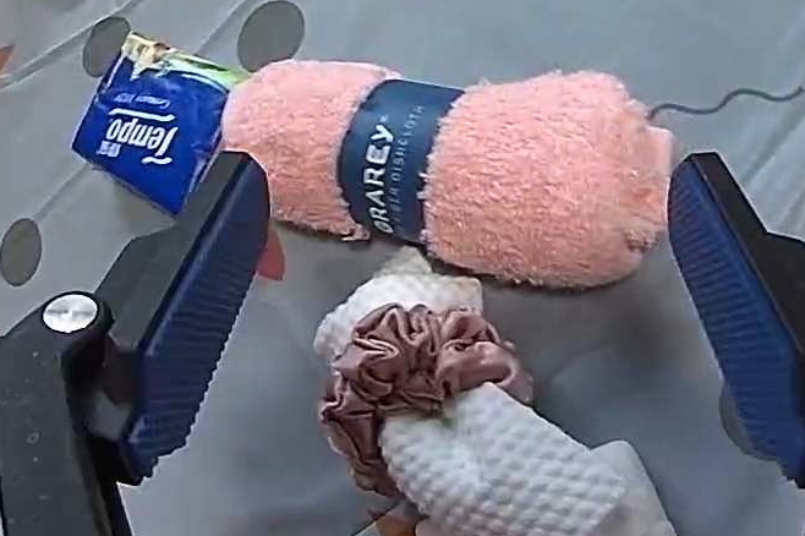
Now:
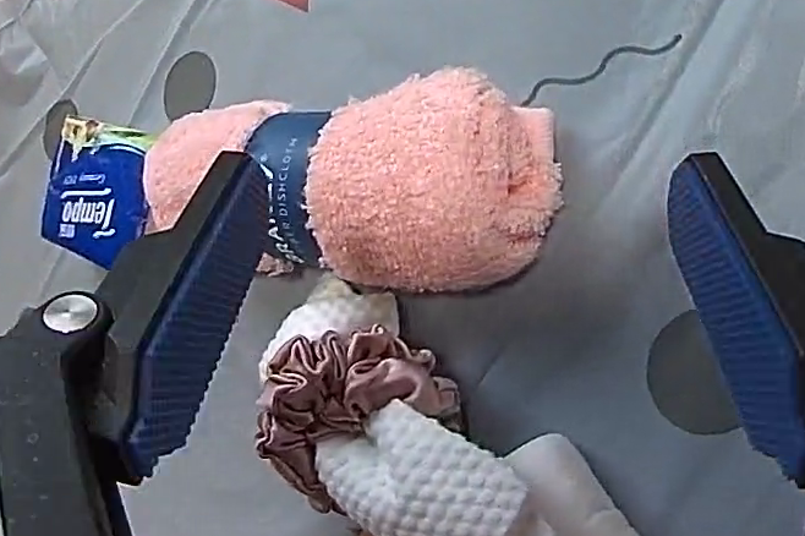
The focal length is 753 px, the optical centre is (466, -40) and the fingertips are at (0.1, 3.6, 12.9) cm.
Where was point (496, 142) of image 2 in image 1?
[633, 149]
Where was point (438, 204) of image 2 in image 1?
[575, 197]
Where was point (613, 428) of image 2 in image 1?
[678, 443]
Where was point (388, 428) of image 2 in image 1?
[479, 410]
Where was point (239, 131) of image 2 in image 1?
[356, 86]
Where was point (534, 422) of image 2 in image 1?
[604, 427]
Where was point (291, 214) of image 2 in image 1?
[405, 181]
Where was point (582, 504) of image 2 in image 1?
[647, 512]
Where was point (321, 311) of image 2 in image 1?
[405, 284]
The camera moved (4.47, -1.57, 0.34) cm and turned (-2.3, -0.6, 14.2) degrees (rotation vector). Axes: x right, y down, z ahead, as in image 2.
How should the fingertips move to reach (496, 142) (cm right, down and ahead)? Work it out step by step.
In image 1: (633, 149)
Lens distortion: small
Corrected for the turn = (633, 149) rotated by (2.3, 0.6, -14.2) degrees = (677, 71)
Shift in x = 677 − 496 = 181 px
Pixels from centre = 677 − 466 = 211 px
Depth = (focal length × move right − pixels from centre × move ahead) / shift = (753 × 4.47 − 211 × 0.34) / 181 = (3365.91 − 71.74) / 181 = 3294.17 / 181 = 18.2 cm
Right of the camera = (x − centre x) × depth / focal length = (496 − 466) × 18.2 / 753 = 0.7 cm
Down from the camera = (y − centre y) × depth / focal length = (142 − (-40)) × 18.2 / 753 = 4.4 cm
From the fingertips = (right, down, depth) − fingertips = (0.7, 4.4, 18.2) − (0.1, 3.6, 12.9) = (0.6, 0.8, 5.3) cm
Between the fingers? no
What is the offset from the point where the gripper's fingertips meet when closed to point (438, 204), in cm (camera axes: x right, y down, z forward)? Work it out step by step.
In image 1: (575, 197)
Lens distortion: small
Corrected for the turn = (575, 197) rotated by (2.3, 0.6, -14.2) degrees = (632, 130)
Shift in x = 632 − 438 = 194 px
Pixels from centre = 632 − 466 = 166 px
Depth = (focal length × move right − pixels from centre × move ahead) / shift = (753 × 4.47 − 166 × 0.34) / 194 = (3365.91 − 56.44) / 194 = 3309.47 / 194 = 17.1 cm
Right of the camera ≈ -0.7 cm
Down from the camera ≈ 5.8 cm
From the fingertips = (right, down, depth) − fingertips = (-0.7, 5.8, 17.1) − (0.1, 3.6, 12.9) = (-0.8, 2.2, 4.2) cm
Between the fingers? no
